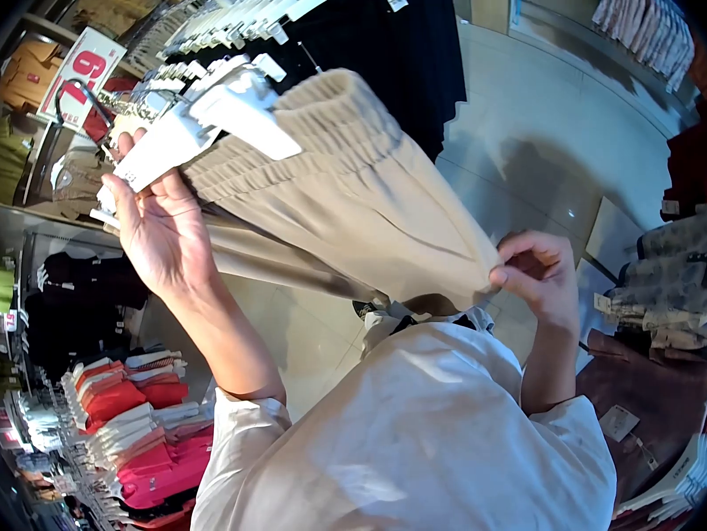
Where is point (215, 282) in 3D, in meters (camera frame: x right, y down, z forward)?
(-0.126, 0.015, 0.228)

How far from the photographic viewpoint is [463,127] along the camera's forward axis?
1404mm

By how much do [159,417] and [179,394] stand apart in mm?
313

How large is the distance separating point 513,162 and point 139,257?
1.707m

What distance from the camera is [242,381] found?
29.9 cm

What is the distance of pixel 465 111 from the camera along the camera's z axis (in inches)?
54.91

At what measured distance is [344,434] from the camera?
0.239 metres

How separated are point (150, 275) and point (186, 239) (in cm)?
4.5

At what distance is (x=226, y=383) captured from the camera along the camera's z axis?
295 millimetres

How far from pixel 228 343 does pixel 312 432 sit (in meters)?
0.130

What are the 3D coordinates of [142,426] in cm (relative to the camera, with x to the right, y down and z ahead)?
(-85.5, 64.7, 70.5)

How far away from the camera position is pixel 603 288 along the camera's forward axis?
996 mm

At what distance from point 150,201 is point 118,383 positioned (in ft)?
3.751

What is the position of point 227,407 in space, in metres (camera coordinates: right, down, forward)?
(-0.161, 0.180, 0.287)

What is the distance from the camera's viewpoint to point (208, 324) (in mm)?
232

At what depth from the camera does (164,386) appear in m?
1.037

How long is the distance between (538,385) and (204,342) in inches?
16.55

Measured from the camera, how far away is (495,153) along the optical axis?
1.351 metres
